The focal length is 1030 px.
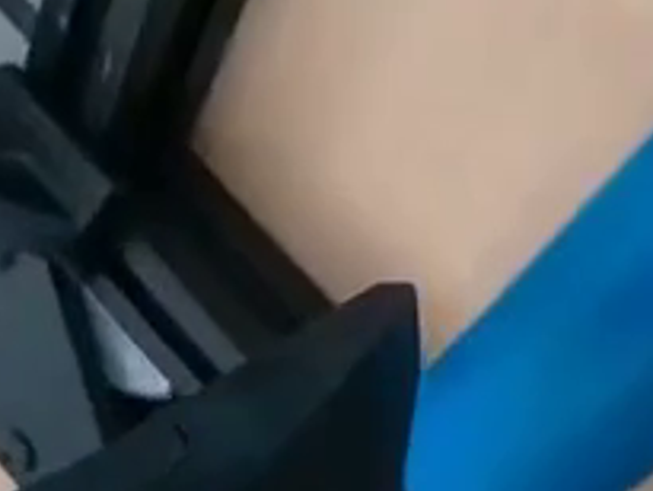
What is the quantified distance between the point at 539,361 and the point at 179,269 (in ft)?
0.24

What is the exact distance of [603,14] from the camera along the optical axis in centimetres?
11.9

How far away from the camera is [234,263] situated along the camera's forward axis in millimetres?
173

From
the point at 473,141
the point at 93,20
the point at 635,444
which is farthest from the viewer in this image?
the point at 93,20

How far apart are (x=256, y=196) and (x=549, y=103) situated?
0.06 meters

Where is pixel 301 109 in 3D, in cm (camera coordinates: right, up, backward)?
(-0.3, 2.1, -16.2)

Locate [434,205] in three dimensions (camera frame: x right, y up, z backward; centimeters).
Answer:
(1.6, 0.6, -15.0)

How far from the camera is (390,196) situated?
0.511 feet

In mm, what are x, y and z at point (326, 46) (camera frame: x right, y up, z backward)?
(0, 29, -153)

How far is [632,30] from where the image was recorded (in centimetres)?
11.7

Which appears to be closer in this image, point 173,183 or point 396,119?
point 396,119

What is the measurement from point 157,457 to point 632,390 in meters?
0.05

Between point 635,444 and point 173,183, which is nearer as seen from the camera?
point 635,444

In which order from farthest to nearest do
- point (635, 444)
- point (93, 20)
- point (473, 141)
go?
1. point (93, 20)
2. point (473, 141)
3. point (635, 444)

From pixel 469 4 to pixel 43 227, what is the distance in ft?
0.24

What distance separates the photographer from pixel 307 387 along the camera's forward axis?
0.08 metres

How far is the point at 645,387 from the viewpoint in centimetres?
10.3

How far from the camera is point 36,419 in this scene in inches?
7.94

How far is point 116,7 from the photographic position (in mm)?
155

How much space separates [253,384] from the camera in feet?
0.28

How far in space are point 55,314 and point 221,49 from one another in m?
0.05

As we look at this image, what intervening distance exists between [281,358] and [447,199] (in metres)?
0.06

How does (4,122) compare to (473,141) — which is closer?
(473,141)
